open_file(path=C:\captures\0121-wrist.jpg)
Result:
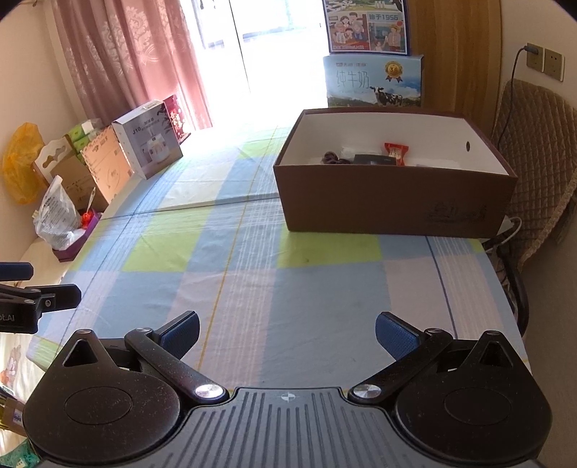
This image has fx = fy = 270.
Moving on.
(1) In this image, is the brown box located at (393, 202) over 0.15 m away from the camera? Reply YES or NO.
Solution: YES
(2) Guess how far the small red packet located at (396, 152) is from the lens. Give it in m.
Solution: 0.479
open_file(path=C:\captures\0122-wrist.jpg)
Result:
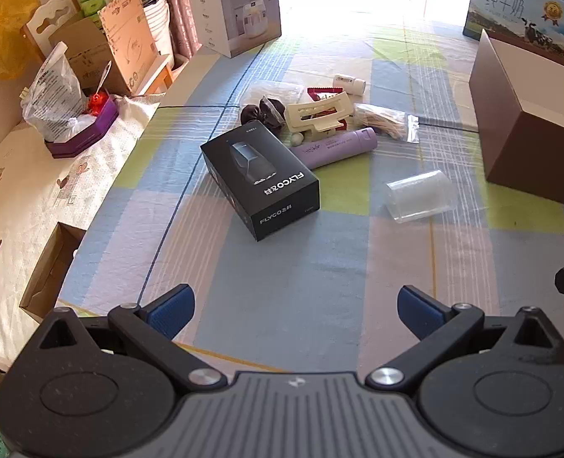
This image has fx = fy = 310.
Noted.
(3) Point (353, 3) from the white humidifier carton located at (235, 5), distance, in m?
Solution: 1.382
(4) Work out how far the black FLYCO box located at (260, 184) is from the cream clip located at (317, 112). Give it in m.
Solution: 0.140
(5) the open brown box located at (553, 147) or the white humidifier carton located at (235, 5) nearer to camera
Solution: open brown box
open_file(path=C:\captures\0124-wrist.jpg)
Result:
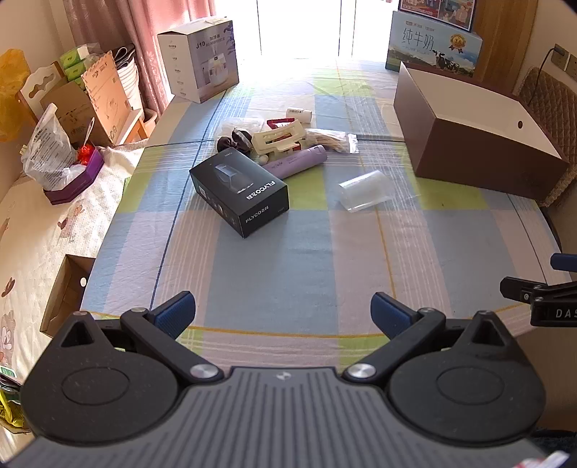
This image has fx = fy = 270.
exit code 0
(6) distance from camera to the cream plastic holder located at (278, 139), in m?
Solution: 0.418
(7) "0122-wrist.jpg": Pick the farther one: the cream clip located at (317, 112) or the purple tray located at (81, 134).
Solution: purple tray
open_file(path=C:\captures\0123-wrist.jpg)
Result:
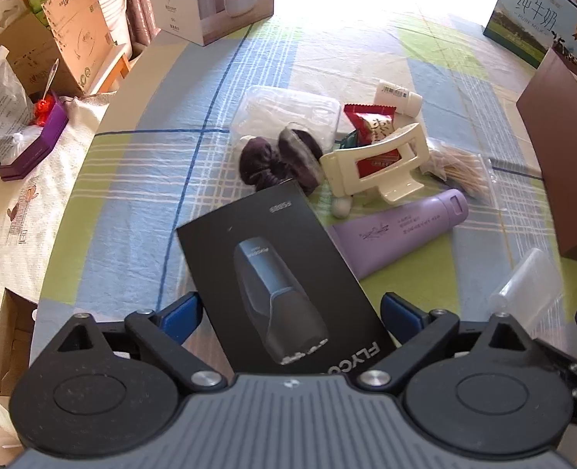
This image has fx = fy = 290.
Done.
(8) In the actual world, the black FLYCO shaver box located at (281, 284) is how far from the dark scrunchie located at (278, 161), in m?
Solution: 0.090
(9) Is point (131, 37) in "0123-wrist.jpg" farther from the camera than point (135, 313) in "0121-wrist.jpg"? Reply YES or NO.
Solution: YES
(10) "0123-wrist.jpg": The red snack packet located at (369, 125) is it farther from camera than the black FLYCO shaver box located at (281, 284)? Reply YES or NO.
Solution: YES
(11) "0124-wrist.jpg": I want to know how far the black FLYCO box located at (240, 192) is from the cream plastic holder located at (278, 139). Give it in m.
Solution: 0.140
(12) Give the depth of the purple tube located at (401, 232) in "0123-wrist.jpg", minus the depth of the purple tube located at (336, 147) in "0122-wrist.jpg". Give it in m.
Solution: -0.164
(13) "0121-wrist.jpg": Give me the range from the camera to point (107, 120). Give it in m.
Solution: 1.528
